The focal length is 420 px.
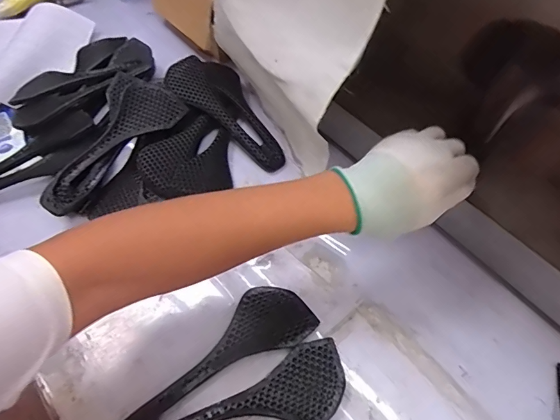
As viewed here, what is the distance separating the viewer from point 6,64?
0.705 m

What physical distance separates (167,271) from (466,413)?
32.9cm

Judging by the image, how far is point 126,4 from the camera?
827 mm

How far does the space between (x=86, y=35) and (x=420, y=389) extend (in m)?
0.764

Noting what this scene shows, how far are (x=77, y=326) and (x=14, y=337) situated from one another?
6.7 centimetres

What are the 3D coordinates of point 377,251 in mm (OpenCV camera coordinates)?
(121, 52, 517)

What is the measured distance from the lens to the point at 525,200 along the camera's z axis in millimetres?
443

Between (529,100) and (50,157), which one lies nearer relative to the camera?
(529,100)

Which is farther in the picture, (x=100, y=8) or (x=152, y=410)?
(x=100, y=8)

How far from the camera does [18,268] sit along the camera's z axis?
30.5 centimetres

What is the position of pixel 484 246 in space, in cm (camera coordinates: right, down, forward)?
(23.0, 4.1, 46.9)

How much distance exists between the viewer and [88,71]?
67.9cm

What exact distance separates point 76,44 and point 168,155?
34.3 cm

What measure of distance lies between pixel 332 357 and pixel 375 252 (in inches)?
5.65

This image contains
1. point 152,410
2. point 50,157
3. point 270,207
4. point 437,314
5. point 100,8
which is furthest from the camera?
point 100,8

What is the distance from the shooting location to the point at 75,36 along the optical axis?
0.731 m

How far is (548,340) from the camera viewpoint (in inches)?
17.68

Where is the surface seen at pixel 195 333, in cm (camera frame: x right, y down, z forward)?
(-9.5, 14.0, 47.2)

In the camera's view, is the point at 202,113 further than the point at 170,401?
Yes

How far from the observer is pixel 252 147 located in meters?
0.580

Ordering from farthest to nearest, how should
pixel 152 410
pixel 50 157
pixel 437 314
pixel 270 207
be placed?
pixel 50 157, pixel 437 314, pixel 152 410, pixel 270 207

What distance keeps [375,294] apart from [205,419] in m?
0.228

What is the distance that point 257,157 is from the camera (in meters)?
0.576
